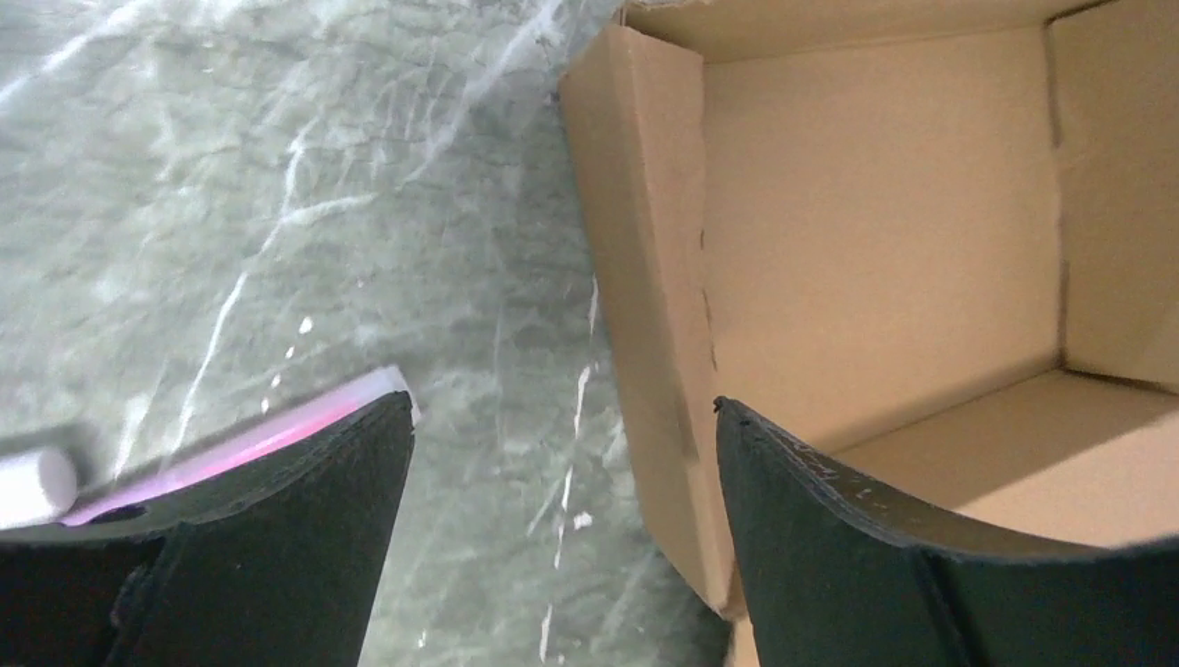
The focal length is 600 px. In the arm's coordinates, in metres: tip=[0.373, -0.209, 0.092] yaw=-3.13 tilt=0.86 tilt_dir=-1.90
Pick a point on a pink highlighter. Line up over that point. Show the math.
Pink highlighter: at (231, 448)
Spot straight below the gripper: (494, 365)
Gap right in the picture: about -0.086 m
Gap up in the picture: about -0.022 m
Picture right, in the arm's axes = (cos(yaw), sin(yaw)) = (cos(-3.13), sin(-3.13)) = (-1.000, -0.012)
Picture up, in the arm's axes = (-sin(yaw), cos(yaw)) = (0.012, -1.000)
Move = gap right * picture right + gap up * picture up = -0.086 * (-1.000, -0.012) + (-0.022) * (0.012, -1.000) = (0.086, 0.023) m
New position = tip + move = (0.373, -0.209) + (0.086, 0.023) = (0.459, -0.186) m
Length of the move = sqrt(0.086^2 + 0.023^2) = 0.089 m
Lined up before the move (within 0.02 m)? 0.089 >= 0.02, so no
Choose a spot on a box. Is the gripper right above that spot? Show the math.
Box: at (877, 173)
Spot straight below the gripper: (494, 365)
Gap right in the picture: about 0.173 m
Gap up in the picture: about 0.081 m
Picture right, in the arm's axes = (cos(yaw), sin(yaw)) = (cos(-3.13), sin(-3.13)) = (-1.000, -0.012)
Picture up, in the arm's axes = (-sin(yaw), cos(yaw)) = (0.012, -1.000)
Move = gap right * picture right + gap up * picture up = 0.173 * (-1.000, -0.012) + 0.081 * (0.012, -1.000) = (-0.172, -0.083) m
New position = tip + move = (0.373, -0.209) + (-0.172, -0.083) = (0.201, -0.292) m
Length of the move = sqrt((-0.172)^2 + (-0.083)^2) = 0.191 m
Lined up (within 0.02 m)? 0.191 >= 0.02, so no
